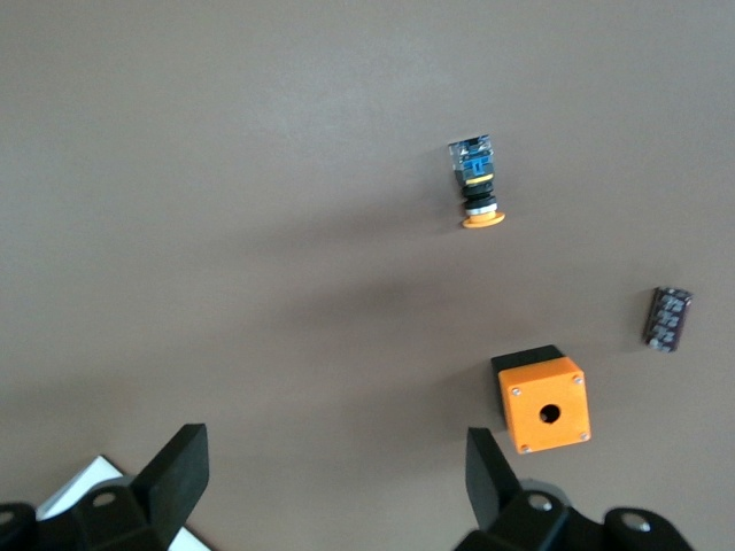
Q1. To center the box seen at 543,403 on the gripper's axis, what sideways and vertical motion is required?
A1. Right 180 mm, then down 91 mm.

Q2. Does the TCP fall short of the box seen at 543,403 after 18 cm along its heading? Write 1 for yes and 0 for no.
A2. 1

